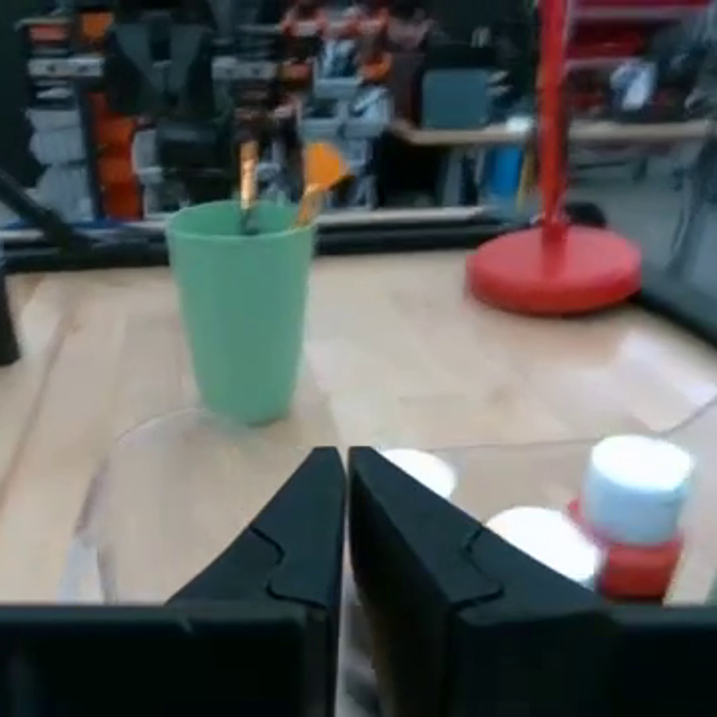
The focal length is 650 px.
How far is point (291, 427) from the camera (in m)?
0.398
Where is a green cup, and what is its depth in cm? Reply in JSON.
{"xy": [241, 271], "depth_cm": 34.6}
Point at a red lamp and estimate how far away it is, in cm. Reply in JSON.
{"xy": [550, 269], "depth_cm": 54.9}
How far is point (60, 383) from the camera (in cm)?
45.2
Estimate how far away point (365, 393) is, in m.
0.435
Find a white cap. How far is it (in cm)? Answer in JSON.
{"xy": [640, 467], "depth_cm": 18.8}
